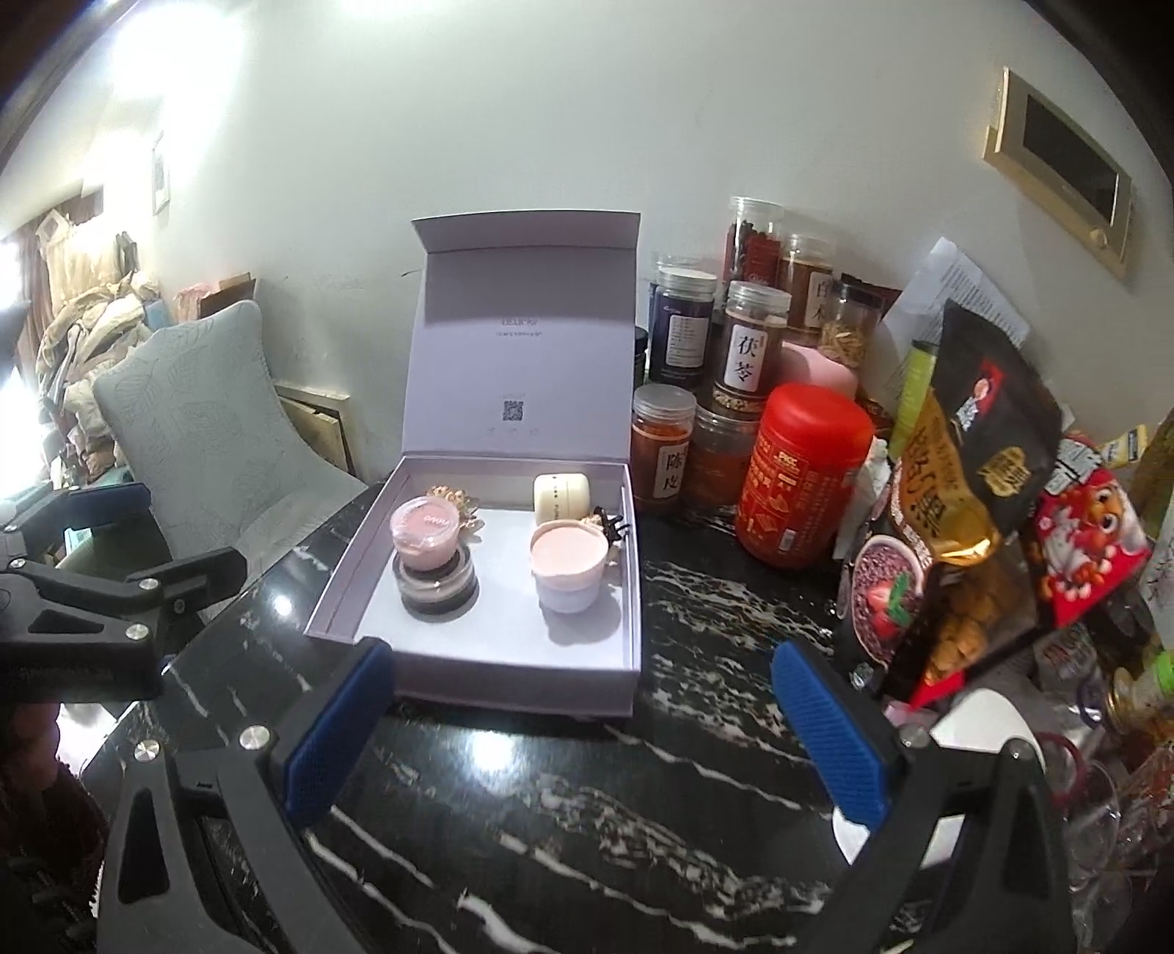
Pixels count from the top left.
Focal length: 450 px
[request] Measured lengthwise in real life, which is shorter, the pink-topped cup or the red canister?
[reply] The pink-topped cup.
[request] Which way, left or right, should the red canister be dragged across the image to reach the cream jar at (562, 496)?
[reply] Left.
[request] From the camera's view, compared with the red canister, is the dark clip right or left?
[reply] Left.
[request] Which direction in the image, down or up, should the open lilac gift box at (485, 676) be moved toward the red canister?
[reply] Up.
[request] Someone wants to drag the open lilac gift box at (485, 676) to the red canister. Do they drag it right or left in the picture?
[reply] Right.
